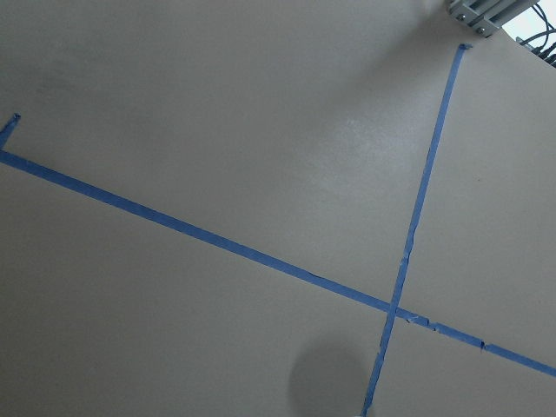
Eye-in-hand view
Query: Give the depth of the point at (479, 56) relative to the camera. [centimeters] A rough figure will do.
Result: 52 centimeters
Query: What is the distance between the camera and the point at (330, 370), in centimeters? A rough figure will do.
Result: 40 centimeters
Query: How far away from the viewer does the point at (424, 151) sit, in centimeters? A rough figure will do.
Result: 47 centimeters
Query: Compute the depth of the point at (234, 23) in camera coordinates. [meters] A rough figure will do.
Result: 0.41 meters
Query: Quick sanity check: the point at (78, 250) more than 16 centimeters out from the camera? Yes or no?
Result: Yes
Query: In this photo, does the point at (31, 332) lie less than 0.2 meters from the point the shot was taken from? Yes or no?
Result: No
